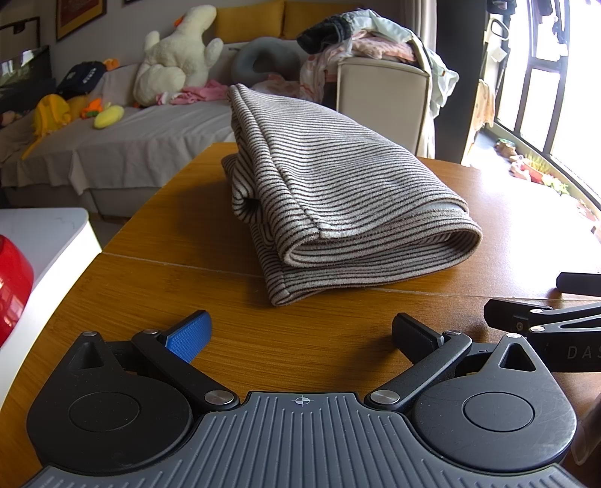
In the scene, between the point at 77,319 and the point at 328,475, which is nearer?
the point at 328,475

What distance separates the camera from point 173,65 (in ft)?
3.419

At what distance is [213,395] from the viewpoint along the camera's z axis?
0.203 ft

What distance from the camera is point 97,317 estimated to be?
14.8 cm

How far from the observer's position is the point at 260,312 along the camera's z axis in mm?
161

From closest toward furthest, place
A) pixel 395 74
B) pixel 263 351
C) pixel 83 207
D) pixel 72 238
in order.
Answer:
pixel 263 351 → pixel 72 238 → pixel 395 74 → pixel 83 207

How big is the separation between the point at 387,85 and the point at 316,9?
2.926 feet

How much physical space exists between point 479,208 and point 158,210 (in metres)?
0.336

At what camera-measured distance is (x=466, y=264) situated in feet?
0.635

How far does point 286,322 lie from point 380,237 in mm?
73

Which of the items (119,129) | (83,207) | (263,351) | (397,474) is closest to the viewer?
(397,474)

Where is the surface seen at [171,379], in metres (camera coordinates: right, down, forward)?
(-0.036, 0.037, 0.067)

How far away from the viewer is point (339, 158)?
202 millimetres

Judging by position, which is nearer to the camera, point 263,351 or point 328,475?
point 328,475

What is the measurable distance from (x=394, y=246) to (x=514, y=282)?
12.0 cm

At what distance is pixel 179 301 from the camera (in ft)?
0.537

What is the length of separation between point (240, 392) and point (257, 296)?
2.49 inches

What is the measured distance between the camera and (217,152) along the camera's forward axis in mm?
366

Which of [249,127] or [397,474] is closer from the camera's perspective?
[397,474]

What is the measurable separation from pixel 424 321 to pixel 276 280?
93mm

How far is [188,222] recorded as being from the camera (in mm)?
232

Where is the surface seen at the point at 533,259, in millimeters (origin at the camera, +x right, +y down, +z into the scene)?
(220, 10, 198)

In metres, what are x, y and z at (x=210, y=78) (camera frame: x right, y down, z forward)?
(-0.421, -0.793, 1.092)
